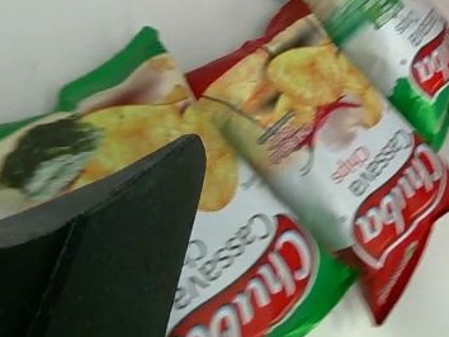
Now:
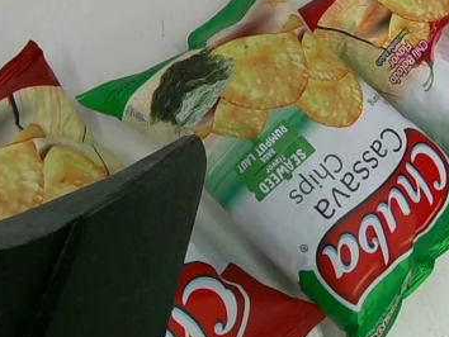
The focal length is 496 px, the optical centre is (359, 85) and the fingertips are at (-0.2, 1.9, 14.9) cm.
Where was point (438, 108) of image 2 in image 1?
[312, 194]
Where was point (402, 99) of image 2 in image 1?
[279, 181]
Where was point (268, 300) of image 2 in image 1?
out of view
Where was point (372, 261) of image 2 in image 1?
out of view
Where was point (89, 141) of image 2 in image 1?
out of view
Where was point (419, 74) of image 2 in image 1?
[298, 158]
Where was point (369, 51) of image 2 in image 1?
[253, 128]
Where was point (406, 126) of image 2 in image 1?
[277, 211]
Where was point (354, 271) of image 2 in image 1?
out of view
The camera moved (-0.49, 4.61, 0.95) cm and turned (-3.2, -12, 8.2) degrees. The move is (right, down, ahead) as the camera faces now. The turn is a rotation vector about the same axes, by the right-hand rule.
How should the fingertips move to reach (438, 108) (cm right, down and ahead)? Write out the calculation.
Same point in image 1: (312, 194)
Lens distortion: small
Corrected for the turn = (312, 194) rotated by (3.2, 12, -8.2) degrees = (430, 164)
Parallax in y = 164 − 108 = 56 px
Pixels from centre = 164 − 85 = 79 px
Depth = (focal length × move down − pixels from centre × move ahead) / parallax = (496 × 4.61 − 79 × 0.95) / 56 = (2286.56 − 75.05) / 56 = 2211.51 / 56 = 39.5 cm
Right of the camera = (x − centre x) × depth / focal length = (438 − 359) × 39.5 / 496 = 6.3 cm
Down from the camera = (y − centre y) × depth / focal length = (108 − 85) × 39.5 / 496 = 1.8 cm
Offset = (right, down, depth) − fingertips = (6.3, 1.8, 39.5) − (-0.2, 1.9, 14.9) = (6.5, -0.1, 24.6) cm
Would closing now pinch that exact spot? no
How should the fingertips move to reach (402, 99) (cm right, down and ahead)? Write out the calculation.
Same point in image 1: (279, 181)
Lens distortion: small
Corrected for the turn = (279, 181) rotated by (3.2, 12, -8.2) degrees = (396, 155)
Parallax in y = 155 − 99 = 56 px
Pixels from centre = 155 − 85 = 70 px
Depth = (focal length × move down − pixels from centre × move ahead) / parallax = (496 × 4.61 − 70 × 0.95) / 56 = (2286.56 − 66.5) / 56 = 2220.06 / 56 = 39.6 cm
Right of the camera = (x − centre x) × depth / focal length = (402 − 359) × 39.6 / 496 = 3.4 cm
Down from the camera = (y − centre y) × depth / focal length = (99 − 85) × 39.6 / 496 = 1.1 cm
Offset = (right, down, depth) − fingertips = (3.4, 1.1, 39.6) − (-0.2, 1.9, 14.9) = (3.6, -0.8, 24.7) cm
Would closing now pinch that exact spot? no
